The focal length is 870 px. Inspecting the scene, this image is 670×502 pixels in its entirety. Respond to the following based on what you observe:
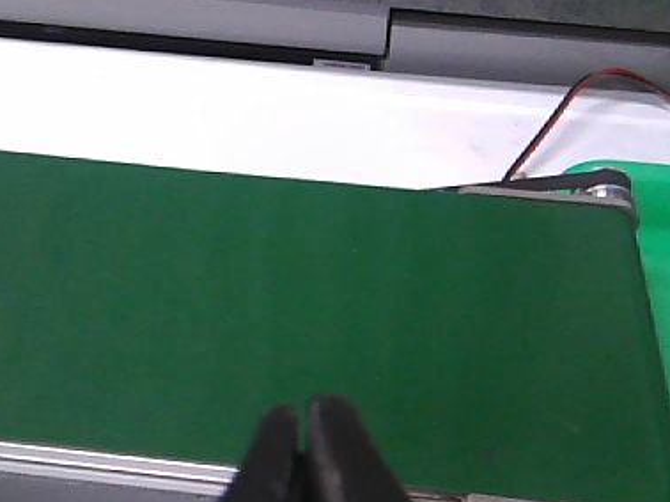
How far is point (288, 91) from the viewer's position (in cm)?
55.9

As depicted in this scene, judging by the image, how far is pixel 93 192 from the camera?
0.391 meters

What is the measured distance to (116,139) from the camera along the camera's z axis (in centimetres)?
51.7

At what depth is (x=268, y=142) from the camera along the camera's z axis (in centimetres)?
52.3

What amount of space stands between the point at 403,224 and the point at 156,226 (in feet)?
0.357

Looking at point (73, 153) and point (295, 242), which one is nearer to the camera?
point (295, 242)

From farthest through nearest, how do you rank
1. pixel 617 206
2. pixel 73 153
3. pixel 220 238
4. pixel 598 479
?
pixel 73 153 → pixel 617 206 → pixel 220 238 → pixel 598 479

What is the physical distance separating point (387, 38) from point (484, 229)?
0.229 metres

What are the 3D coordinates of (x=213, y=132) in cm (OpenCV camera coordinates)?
(-7.4, -7.2, 52.6)

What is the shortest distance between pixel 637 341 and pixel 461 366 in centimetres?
7.2

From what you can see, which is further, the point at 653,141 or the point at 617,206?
the point at 653,141

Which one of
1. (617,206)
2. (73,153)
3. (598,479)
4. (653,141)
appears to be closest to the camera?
(598,479)

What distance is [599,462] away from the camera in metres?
0.314

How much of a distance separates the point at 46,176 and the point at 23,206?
0.020 m

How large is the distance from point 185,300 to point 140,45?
11.54 inches

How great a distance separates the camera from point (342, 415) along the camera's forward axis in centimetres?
10.8

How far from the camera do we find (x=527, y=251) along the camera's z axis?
15.04 inches

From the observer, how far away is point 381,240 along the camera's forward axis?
38.2cm

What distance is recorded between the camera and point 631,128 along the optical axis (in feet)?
1.815

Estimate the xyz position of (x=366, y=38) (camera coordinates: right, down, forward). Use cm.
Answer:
(2.0, -14.0, 57.3)

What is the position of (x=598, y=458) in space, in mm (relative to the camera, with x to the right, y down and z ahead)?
(93, 73, 315)

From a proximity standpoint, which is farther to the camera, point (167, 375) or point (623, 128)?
point (623, 128)

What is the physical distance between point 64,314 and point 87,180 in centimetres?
7.8
